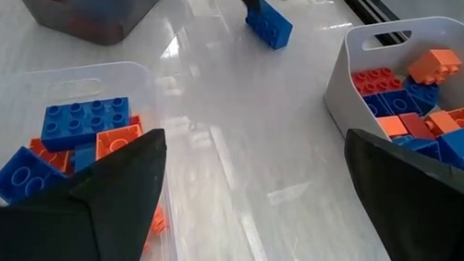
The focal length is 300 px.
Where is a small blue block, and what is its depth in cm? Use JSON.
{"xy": [268, 24], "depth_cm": 36.5}
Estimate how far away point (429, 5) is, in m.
2.042
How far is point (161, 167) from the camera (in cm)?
9.9
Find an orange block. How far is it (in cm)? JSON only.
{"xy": [437, 65], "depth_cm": 29.2}
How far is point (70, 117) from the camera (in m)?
0.235
